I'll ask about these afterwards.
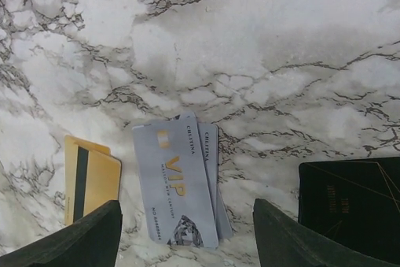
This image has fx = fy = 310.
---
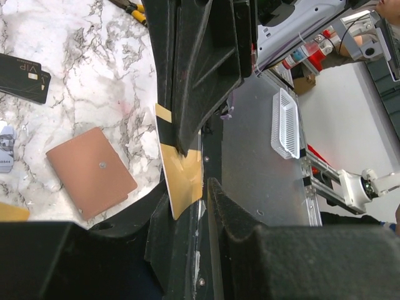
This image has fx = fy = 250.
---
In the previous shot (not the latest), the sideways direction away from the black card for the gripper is left.
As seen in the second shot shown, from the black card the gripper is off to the right.
